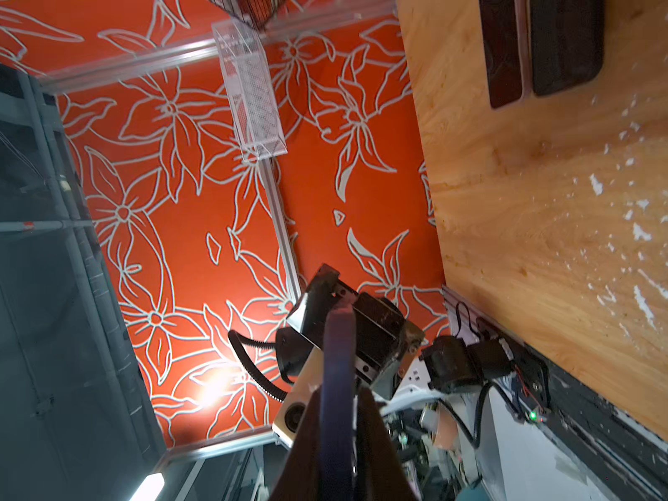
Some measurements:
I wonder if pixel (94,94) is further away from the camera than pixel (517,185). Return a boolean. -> true
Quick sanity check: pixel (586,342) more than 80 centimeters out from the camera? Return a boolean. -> false
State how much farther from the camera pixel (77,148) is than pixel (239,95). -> 12.3 centimeters
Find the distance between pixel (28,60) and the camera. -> 66.3 centimeters
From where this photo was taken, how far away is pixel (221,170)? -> 78.7 centimeters
